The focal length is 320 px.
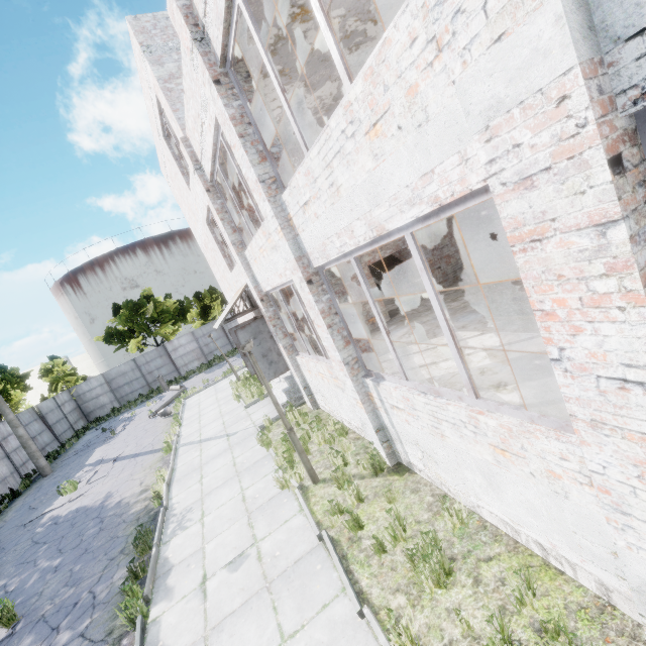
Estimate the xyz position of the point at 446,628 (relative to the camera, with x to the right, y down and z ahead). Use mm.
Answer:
(1338, 3305, 3496)

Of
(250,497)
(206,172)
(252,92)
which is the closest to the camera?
(252,92)

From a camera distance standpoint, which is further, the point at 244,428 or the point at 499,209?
the point at 244,428

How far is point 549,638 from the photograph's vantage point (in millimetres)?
2812

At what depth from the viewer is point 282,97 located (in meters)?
4.22

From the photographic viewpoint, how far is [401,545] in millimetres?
4648

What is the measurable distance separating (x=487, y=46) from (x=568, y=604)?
4824mm

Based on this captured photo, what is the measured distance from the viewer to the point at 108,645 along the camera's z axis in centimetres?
525

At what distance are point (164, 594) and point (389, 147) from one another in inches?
308

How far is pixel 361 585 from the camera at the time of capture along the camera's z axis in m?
4.34

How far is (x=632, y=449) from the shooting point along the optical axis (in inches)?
79.9

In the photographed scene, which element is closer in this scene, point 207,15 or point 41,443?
point 207,15

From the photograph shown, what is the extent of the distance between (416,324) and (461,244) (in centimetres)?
557

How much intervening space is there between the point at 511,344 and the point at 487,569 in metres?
3.85

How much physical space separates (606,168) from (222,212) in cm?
942

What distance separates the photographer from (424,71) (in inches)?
89.7

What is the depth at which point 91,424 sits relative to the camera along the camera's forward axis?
28.7m

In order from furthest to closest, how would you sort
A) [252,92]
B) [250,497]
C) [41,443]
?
[41,443]
[250,497]
[252,92]

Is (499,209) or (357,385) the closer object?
(499,209)

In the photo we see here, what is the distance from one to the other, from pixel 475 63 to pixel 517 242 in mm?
1041

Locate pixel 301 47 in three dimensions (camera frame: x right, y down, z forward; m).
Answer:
(-0.41, -5.16, 6.06)

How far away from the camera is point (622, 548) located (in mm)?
2445

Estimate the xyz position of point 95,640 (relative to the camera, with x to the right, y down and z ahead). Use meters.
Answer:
(-3.85, 5.37, 5.47)
